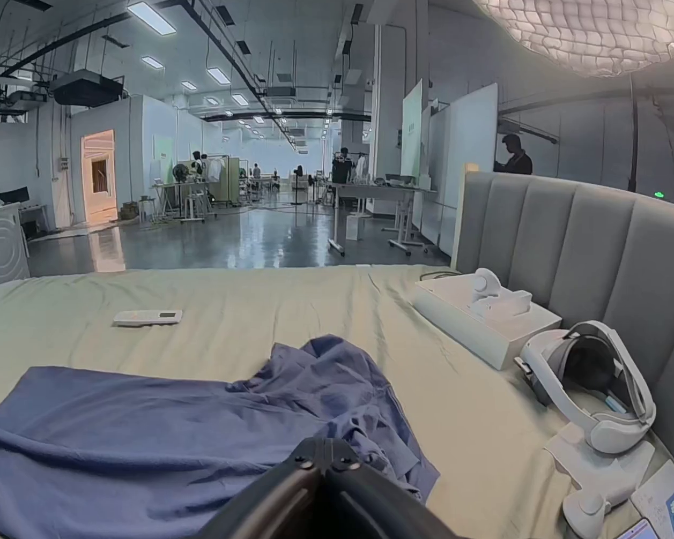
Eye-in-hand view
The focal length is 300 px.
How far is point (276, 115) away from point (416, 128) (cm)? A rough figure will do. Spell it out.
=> four hundred one centimetres
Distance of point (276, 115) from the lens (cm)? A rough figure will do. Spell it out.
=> six hundred forty-six centimetres
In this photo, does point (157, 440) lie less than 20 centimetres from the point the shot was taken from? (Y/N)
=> N
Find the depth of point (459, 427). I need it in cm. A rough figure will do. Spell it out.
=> thirty-four centimetres
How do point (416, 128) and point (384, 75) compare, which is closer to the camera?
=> point (416, 128)
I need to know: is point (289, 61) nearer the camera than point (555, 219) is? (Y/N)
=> N
